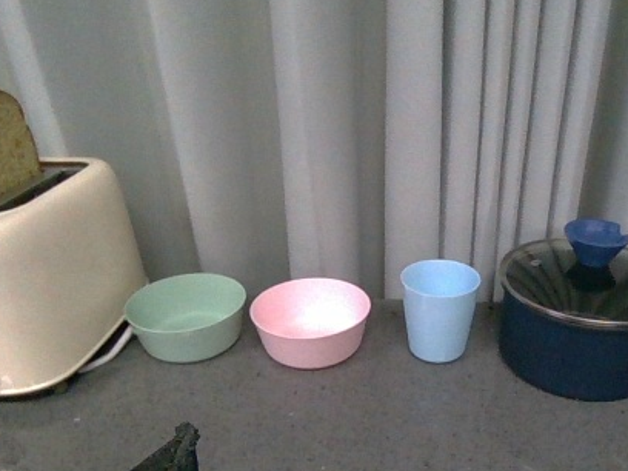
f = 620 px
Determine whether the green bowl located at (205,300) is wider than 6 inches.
no

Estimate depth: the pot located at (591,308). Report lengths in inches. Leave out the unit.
20.4

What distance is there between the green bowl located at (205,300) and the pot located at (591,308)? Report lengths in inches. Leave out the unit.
15.6

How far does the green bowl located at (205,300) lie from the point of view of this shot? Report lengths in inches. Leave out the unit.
26.0

